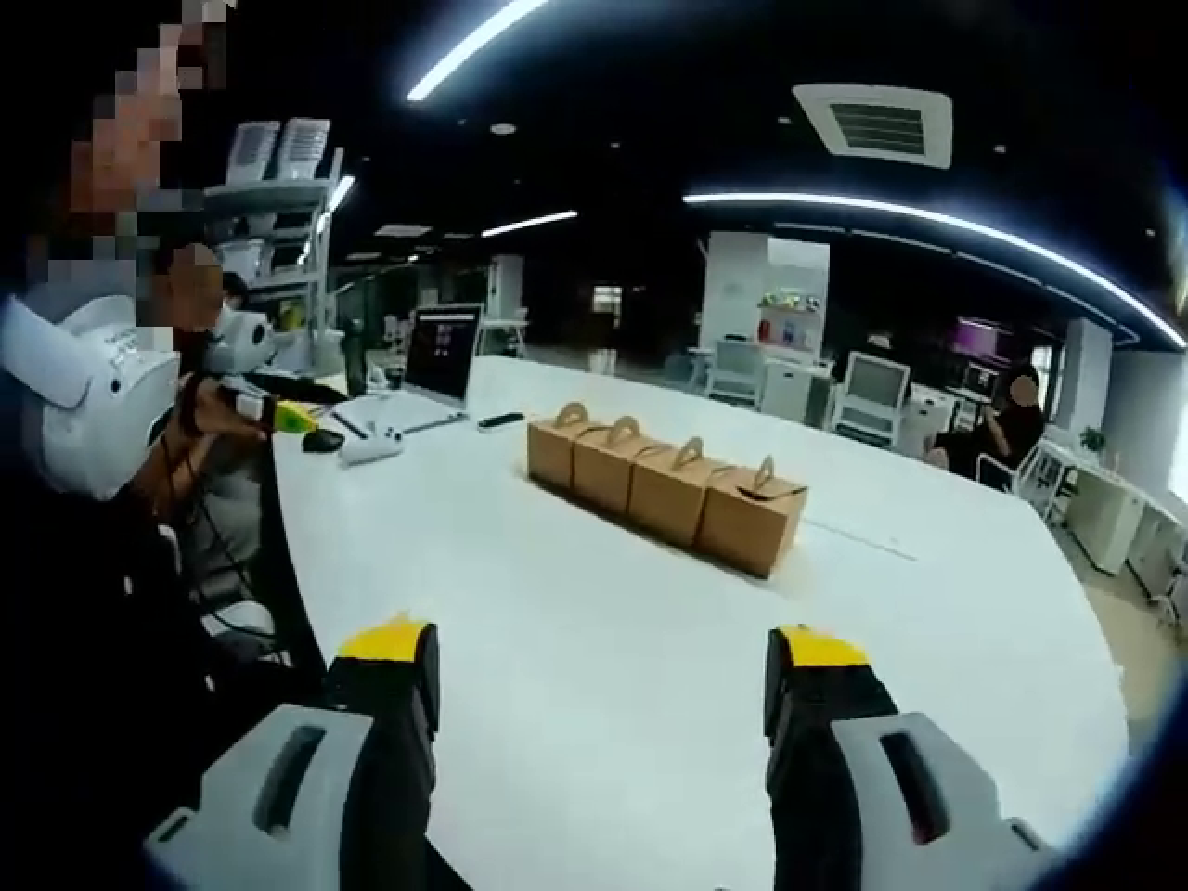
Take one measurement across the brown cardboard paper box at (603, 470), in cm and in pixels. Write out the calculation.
Physical size ≈ 12.8 cm
Edges: (585, 500), (634, 419)
Size in pixels = √((634 - 585)² + (500 - 419)²) = 95 px
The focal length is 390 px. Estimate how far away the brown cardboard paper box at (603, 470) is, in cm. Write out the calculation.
Distance = focal length · physical size / size in pixels = 390 · 12.8 / 95 = 52.5 cm
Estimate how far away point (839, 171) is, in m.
2.159
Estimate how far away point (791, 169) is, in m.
2.435
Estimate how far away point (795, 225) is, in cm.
421.4
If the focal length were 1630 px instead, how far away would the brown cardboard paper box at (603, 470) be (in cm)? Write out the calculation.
Distance = focal length · physical size / size in pixels = 1630 · 12.8 / 95 = 219.6 cm
